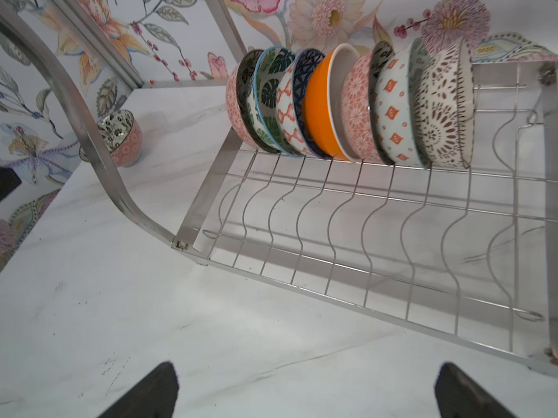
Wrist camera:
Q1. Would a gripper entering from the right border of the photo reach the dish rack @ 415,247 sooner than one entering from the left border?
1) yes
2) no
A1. 1

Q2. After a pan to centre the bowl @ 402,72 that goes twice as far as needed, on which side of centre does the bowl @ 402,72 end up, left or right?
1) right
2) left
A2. 2

